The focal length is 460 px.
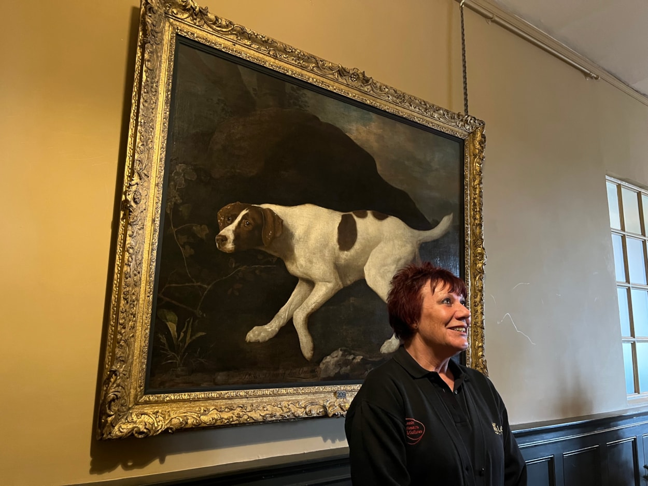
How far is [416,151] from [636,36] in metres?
2.49

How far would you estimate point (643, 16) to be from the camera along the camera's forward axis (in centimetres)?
339

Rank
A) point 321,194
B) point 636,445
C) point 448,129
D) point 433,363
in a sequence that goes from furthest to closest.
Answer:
1. point 636,445
2. point 448,129
3. point 321,194
4. point 433,363

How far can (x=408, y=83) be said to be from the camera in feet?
8.76

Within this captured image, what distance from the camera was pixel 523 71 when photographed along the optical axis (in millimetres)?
3361

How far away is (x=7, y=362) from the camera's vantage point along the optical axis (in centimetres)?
147

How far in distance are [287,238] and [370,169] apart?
0.60m

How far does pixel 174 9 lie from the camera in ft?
6.11

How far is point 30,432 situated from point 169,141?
1097 millimetres

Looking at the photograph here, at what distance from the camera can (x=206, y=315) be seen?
69.7 inches

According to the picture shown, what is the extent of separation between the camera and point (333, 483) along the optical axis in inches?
77.7

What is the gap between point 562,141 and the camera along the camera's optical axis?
3.47 metres

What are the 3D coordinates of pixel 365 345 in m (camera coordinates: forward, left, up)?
(2.18, -0.20, -0.48)

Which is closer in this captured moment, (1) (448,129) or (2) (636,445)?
(1) (448,129)

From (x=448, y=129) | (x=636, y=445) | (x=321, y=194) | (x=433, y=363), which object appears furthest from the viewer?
(x=636, y=445)

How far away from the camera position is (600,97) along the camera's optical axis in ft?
12.8

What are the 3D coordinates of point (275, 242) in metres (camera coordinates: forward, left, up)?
(1.99, 0.21, 0.00)

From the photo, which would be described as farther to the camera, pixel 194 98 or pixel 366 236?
pixel 366 236

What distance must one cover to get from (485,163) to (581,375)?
5.24ft

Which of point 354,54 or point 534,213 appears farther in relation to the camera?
point 534,213

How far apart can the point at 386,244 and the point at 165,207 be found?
1.09m

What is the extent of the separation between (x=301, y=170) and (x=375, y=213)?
443mm

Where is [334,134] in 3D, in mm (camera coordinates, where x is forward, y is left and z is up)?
(2242, -49, 526)
